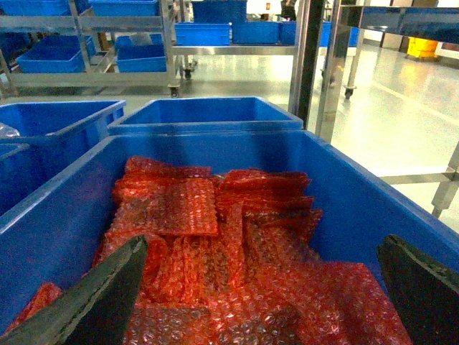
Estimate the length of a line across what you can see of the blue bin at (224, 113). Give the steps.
Actual span ≈ 35.0 cm
Edge pixels: (123, 117), (288, 112)
Span in pixels = √((288 - 123)² + (117 - 112)²) = 165 px
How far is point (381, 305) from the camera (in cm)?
22.7
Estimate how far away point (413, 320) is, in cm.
8.5
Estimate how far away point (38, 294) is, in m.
0.24
